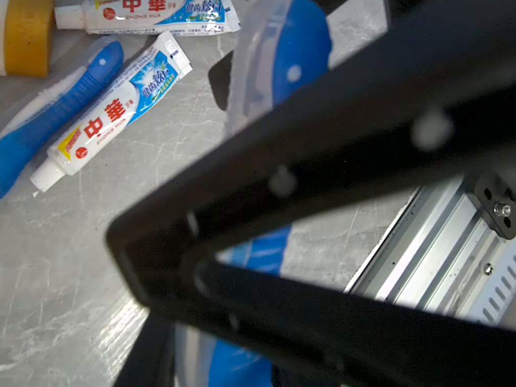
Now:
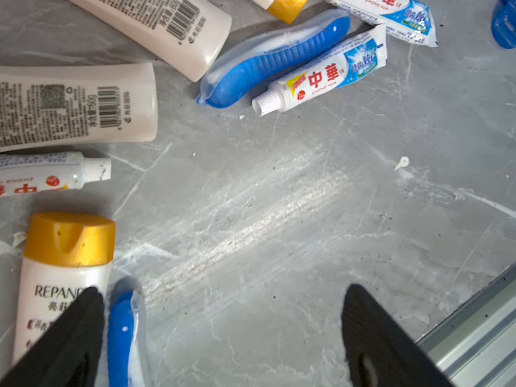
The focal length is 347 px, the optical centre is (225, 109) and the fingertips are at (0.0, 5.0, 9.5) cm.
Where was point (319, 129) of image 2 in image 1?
[136, 166]
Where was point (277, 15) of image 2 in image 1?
[25, 74]
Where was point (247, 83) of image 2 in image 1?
[13, 163]
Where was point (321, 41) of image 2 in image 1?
[92, 81]
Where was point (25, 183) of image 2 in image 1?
out of view
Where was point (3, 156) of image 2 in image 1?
out of view
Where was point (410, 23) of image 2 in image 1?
[199, 16]
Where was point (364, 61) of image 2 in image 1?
[156, 80]
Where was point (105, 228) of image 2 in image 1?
out of view
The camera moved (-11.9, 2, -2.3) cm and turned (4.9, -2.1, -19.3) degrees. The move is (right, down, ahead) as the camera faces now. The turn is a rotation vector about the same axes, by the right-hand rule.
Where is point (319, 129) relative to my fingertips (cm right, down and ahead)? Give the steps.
In image 1: (136, 166)
Lens distortion: small
Without the rotation = (136, 166) rotated by (-4.9, 2.1, 19.3) degrees = (129, 165)
Shift in x = 129 - 319 = -190 px
Pixels from centre = 129 - 225 = -96 px
Depth = (focal length · move right - pixels from centre · move ahead) / shift = (347 · (-11.9) - (-96) · (-2.3)) / (-190) = (-4129.3 - 220.8) / (-190) = -4350.1 / (-190) = 22.9 cm
Right of the camera ≈ 6.3 cm
Down from the camera ≈ 1.2 cm
Offset = (right, down, depth) - fingertips = (6.3, 1.2, 22.9) - (0.0, 5.0, 9.5) = (6.3, -3.8, 13.4) cm
Between the fingers? no
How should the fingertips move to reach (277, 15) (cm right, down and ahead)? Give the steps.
In image 1: (25, 74)
Lens distortion: small
Without the rotation = (25, 74) rotated by (-4.9, 2.1, 19.3) degrees = (61, 44)
Shift in x = 61 - 277 = -216 px
Pixels from centre = 61 - 225 = -164 px
Depth = (focal length · move right - pixels from centre · move ahead) / shift = (347 · (-11.9) - (-164) · (-2.3)) / (-216) = (-4129.3 - 377.2) / (-216) = -4506.5 / (-216) = 20.9 cm
Right of the camera ≈ 3.1 cm
Down from the camera ≈ -5.3 cm
Offset = (right, down, depth) - fingertips = (3.1, -5.3, 20.9) - (0.0, 5.0, 9.5) = (3.1, -10.3, 11.4) cm
Between the fingers? no
